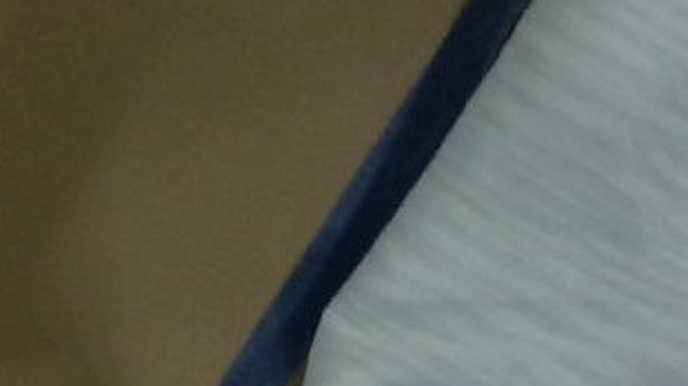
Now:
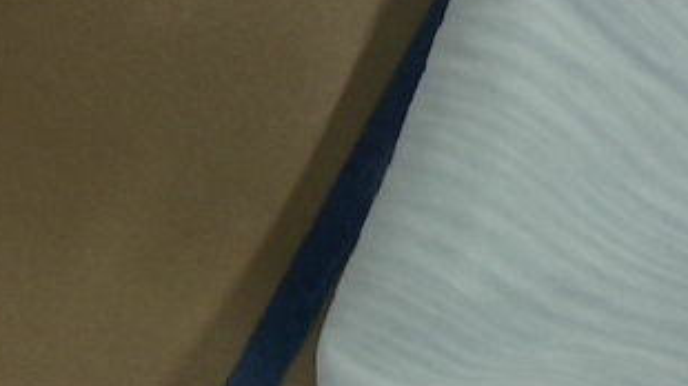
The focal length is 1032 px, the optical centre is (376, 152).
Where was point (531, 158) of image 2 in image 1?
out of view
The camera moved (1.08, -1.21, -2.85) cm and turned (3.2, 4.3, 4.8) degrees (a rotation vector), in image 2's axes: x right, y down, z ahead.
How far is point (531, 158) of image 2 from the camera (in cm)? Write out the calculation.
Same point in image 1: out of view, so can't triangulate
Depth by eye: about 18.9 cm
